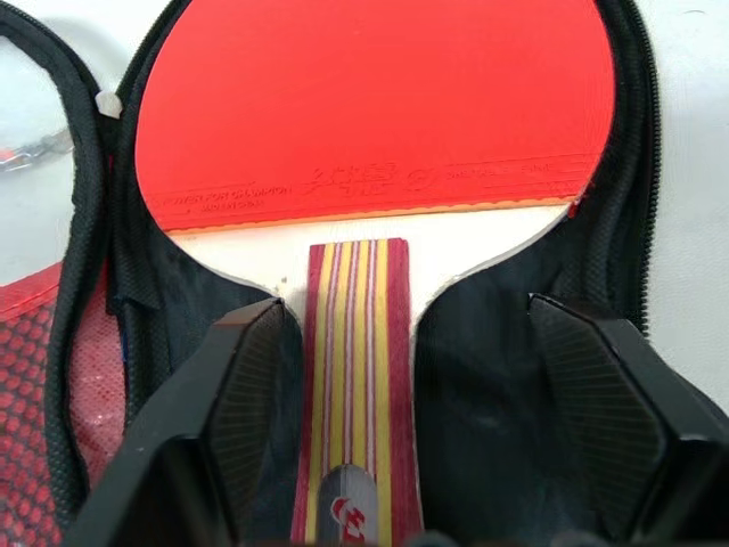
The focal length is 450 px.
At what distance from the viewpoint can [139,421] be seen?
62 millimetres

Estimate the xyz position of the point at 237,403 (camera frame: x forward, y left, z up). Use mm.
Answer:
(69, 19, -20)

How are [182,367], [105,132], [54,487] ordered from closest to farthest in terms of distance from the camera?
1. [182,367]
2. [54,487]
3. [105,132]

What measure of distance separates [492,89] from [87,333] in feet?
0.440

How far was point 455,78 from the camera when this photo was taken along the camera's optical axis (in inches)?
4.87

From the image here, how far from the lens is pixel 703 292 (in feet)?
0.370

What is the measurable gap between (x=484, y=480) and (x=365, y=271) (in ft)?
0.177

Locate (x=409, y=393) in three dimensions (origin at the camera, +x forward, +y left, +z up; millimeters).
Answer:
(104, -11, -27)

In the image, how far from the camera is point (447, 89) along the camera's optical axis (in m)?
0.123

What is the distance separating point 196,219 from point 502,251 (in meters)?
0.083

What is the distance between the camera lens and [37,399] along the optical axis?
0.121 metres

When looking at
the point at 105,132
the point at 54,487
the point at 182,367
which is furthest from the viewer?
the point at 105,132

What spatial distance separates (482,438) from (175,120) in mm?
128

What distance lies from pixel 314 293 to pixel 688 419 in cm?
7.7

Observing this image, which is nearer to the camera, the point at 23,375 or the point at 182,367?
the point at 182,367

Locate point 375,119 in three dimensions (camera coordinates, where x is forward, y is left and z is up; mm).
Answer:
(126, -4, 44)

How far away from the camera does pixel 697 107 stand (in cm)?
13.2

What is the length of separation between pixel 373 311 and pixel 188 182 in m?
0.069

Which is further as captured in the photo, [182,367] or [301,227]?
[301,227]

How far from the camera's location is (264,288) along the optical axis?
11.5cm

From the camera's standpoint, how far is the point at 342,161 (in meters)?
0.124

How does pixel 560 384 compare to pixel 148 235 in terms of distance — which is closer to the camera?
pixel 560 384

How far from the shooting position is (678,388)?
0.065 meters
